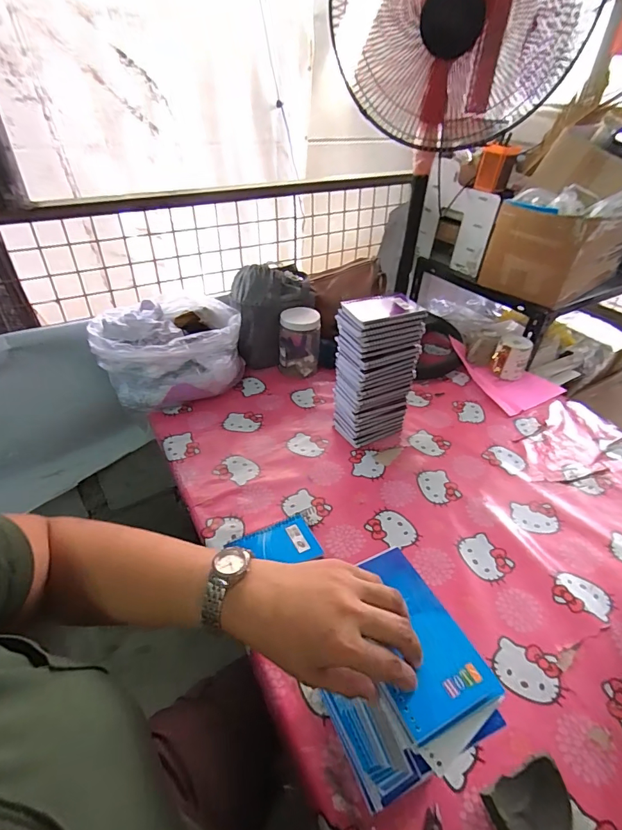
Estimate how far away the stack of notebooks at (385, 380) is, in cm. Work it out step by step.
Endpoints: (380, 296), (374, 442)
Real size ≈ 29.4 cm
Size in the image = √((380 - 374)² + (442 - 296)²) = 146 px
Focal length ≈ 420 px
Depth = focal length × real size / size in the image = 420 × 29.4 / 146 = 84.6 cm
